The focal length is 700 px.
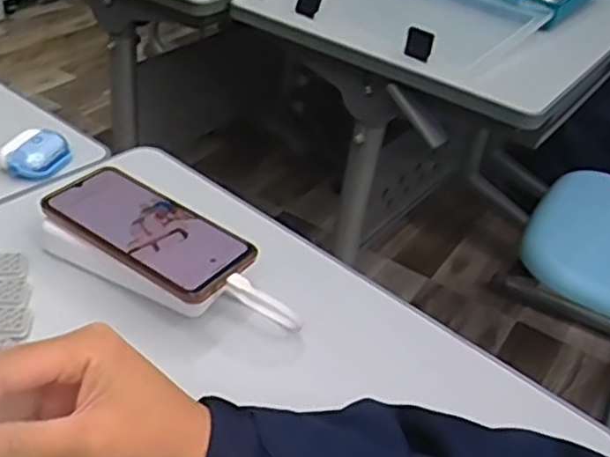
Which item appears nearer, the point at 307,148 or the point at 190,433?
the point at 190,433

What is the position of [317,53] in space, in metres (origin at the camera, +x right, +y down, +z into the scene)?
(0.018, -0.253, 1.027)

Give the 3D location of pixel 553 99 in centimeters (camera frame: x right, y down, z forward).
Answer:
(46.4, -24.1, 135.8)

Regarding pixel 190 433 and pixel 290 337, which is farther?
pixel 290 337

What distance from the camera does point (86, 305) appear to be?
1.661 ft

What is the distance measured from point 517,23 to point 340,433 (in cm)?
96.9

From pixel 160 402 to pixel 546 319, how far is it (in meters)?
1.361

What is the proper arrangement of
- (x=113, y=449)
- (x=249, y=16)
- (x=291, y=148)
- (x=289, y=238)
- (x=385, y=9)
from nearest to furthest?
(x=113, y=449) < (x=289, y=238) < (x=249, y=16) < (x=385, y=9) < (x=291, y=148)

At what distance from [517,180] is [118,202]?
4.409 feet

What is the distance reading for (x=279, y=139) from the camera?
1.815 m

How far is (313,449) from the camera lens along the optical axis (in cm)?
32.6

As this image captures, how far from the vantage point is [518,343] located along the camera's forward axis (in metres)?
1.470

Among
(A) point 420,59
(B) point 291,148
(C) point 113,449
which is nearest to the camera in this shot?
(C) point 113,449

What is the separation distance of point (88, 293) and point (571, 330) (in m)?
1.247

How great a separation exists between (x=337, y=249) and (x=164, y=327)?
2.649 ft

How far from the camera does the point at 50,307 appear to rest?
0.499 metres

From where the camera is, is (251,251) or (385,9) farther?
(385,9)

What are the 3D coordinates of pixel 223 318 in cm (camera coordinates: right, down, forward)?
(-6.1, 6.7, 52.3)

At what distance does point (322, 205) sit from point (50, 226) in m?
1.313

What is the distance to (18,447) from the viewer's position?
27.3 centimetres

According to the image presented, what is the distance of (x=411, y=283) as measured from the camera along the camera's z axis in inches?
59.17

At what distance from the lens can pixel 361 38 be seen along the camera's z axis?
141.0 centimetres

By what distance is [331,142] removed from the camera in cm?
179.6
